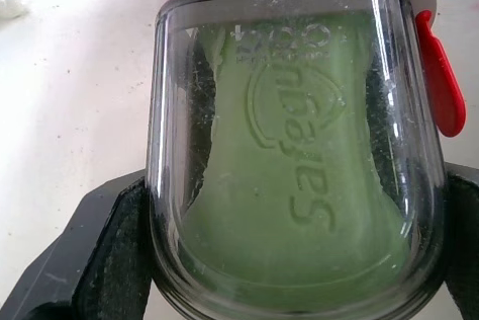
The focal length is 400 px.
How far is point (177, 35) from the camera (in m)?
0.094
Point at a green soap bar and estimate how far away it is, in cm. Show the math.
Pixel: (291, 225)
Opposite edges: (272, 21), (301, 309)
Size in the image = sqrt((301 - 272)**2 + (309 - 21)**2) = 289 px
Physical size ~ 5.9 cm
Distance from the camera = focal length * physical size / size in the image = 400 * 5.9 / 289 = 8.2 cm
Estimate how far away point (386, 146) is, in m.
0.080
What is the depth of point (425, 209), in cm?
7.7
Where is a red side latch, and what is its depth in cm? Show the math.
Pixel: (446, 96)
Opposite edges: (424, 11), (455, 134)
Size in the image = sqrt((455 - 424)**2 + (134 - 11)**2) = 127 px
Physical size ~ 3.1 cm
Distance from the camera = focal length * physical size / size in the image = 400 * 3.1 / 127 = 9.8 cm
